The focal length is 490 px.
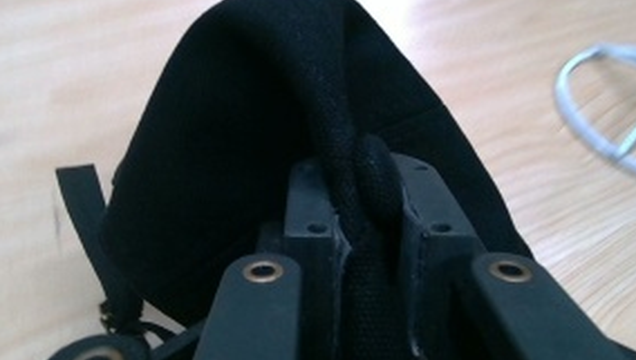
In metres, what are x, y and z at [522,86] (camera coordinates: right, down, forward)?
(0.147, -0.068, 0.349)

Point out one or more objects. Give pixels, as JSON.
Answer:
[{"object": "cap", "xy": [260, 101]}]

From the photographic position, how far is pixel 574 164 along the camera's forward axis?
0.306 metres

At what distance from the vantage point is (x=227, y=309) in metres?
0.064

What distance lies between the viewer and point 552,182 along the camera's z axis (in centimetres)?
29.5

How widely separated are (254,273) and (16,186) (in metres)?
0.249

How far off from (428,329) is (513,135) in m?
0.264

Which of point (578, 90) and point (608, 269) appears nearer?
point (608, 269)

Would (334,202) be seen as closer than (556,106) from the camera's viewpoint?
Yes

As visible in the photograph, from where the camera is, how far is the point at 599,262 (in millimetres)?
263

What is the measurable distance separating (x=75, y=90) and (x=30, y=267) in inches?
5.10

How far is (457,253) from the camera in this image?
79mm

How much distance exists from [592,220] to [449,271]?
0.793ft

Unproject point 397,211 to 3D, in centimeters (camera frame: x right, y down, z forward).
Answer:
(1.5, 0.6, 9.3)

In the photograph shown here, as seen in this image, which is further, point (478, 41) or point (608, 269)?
point (478, 41)

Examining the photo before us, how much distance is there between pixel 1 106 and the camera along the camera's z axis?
0.990 feet

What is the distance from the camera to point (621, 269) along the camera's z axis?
0.261 metres

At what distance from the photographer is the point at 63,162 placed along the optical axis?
0.914 feet
